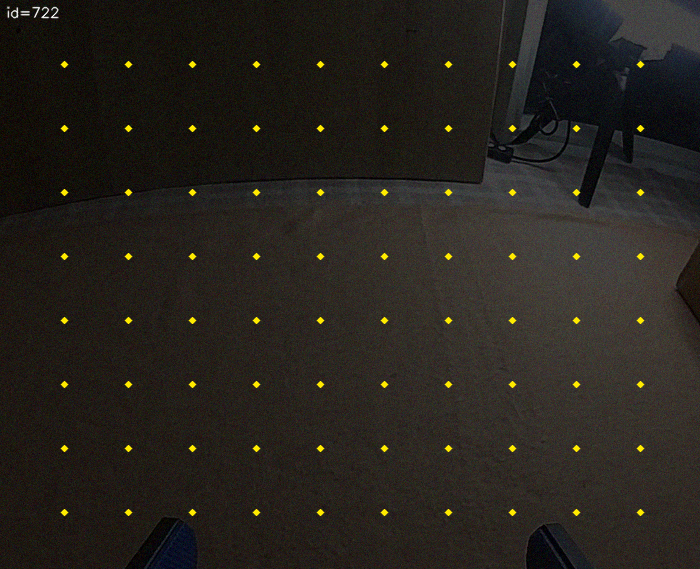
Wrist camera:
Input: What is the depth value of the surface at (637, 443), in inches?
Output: 11.3 inches
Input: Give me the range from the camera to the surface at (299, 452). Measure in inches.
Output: 11.6 inches
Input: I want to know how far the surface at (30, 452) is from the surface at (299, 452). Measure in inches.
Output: 7.7 inches
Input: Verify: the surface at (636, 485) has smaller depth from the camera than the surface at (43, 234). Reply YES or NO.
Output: YES
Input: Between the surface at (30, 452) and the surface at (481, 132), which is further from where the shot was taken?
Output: the surface at (481, 132)
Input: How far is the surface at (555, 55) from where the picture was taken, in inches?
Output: 20.9 inches
